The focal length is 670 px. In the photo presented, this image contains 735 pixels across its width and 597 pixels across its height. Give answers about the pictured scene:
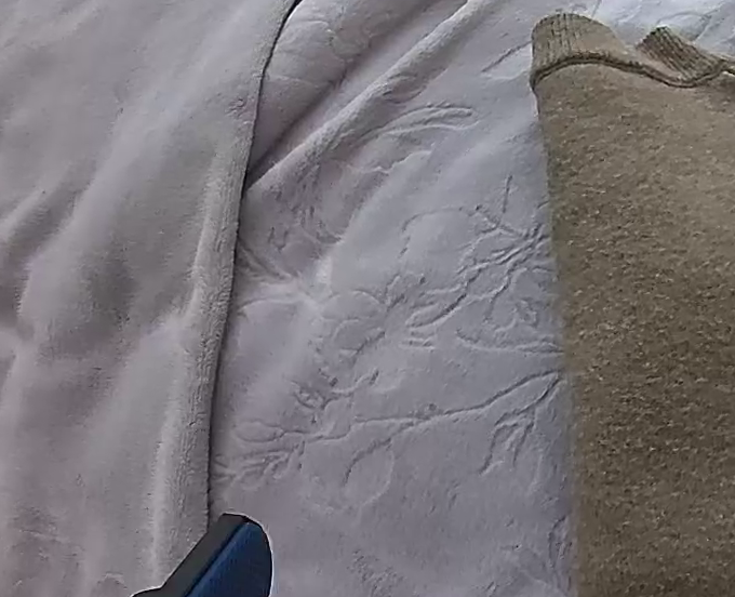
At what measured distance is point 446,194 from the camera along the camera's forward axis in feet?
0.852

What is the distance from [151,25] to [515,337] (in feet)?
0.813

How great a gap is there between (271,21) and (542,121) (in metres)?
0.147

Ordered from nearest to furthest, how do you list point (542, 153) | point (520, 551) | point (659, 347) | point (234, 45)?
1. point (659, 347)
2. point (520, 551)
3. point (542, 153)
4. point (234, 45)

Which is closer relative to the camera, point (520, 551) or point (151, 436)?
point (520, 551)

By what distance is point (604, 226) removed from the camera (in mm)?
200

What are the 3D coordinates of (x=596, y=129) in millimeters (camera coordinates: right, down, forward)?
(77, -59, 216)

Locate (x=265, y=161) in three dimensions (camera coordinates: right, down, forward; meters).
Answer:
(-0.046, -0.058, 0.284)

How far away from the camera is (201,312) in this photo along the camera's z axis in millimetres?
265

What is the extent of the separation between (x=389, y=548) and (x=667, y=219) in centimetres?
14.6

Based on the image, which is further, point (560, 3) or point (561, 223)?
point (560, 3)

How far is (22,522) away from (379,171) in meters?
0.223

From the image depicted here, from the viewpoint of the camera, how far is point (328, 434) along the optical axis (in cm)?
24.6

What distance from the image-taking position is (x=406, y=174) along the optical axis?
0.269 m

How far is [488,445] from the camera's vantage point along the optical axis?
226 millimetres

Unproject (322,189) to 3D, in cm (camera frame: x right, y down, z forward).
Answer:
(-2.0, -4.5, 27.8)

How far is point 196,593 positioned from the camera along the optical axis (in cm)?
9.4

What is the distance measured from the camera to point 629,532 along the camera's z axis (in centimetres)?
16.8

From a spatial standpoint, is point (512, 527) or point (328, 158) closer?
point (512, 527)

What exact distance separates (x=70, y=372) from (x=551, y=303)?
8.15 inches

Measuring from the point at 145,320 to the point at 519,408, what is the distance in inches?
6.19

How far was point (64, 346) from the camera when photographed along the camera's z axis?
0.281m

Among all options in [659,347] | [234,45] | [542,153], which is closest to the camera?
[659,347]
